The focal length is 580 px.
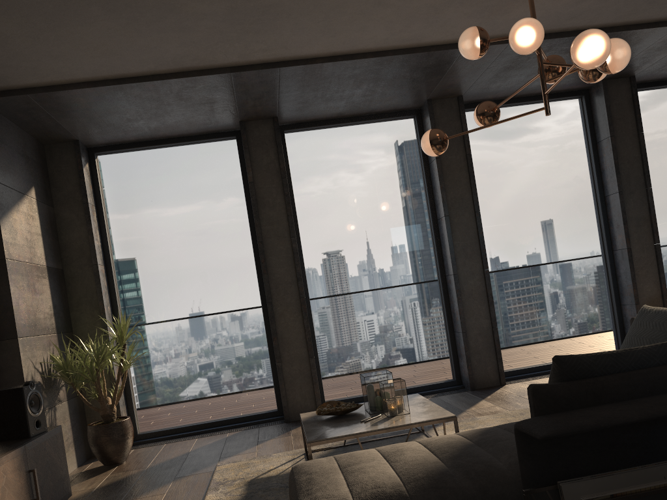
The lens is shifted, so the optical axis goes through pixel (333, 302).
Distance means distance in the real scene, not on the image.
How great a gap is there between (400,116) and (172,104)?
240 centimetres

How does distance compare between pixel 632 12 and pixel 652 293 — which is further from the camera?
pixel 652 293

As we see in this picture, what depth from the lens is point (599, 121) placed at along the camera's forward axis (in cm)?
621

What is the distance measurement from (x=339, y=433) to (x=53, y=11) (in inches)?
119

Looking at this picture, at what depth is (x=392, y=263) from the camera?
611cm

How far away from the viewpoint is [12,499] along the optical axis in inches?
125

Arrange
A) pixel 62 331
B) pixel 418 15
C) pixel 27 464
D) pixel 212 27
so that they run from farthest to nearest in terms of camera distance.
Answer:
pixel 62 331 > pixel 418 15 > pixel 212 27 > pixel 27 464

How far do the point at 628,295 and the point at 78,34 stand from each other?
5.65m

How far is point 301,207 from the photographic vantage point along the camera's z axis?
6011 millimetres

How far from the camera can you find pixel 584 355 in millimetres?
2281

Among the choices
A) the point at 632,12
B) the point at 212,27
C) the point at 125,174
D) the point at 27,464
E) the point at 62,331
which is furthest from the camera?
the point at 125,174

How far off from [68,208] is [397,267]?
3.32 meters

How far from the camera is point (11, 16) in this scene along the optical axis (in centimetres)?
337

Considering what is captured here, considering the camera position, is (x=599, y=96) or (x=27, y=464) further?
(x=599, y=96)

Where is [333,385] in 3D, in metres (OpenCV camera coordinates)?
(0.00, 0.86, 6.02)

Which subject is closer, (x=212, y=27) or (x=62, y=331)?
(x=212, y=27)

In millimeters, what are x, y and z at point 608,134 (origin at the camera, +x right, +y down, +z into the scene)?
(2912, -1786, 6101)

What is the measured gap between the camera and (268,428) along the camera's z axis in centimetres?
556

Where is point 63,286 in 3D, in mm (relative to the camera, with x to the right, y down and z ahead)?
(-2549, -150, 5430)

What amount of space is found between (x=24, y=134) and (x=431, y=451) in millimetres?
4509

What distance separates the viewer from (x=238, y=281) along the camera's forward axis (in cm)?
593

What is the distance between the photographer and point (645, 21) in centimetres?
484

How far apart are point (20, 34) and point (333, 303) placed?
3.56 meters
